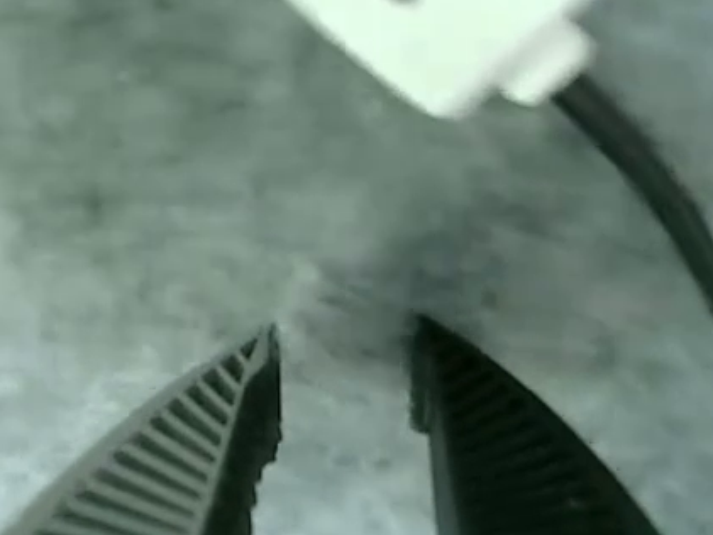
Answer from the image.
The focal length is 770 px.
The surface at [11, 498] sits 0.125 m from the camera.
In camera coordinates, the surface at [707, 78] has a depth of 0.091 m.
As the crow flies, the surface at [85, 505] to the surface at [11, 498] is 0.047 m.
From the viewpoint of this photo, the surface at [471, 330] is 0.108 m away.
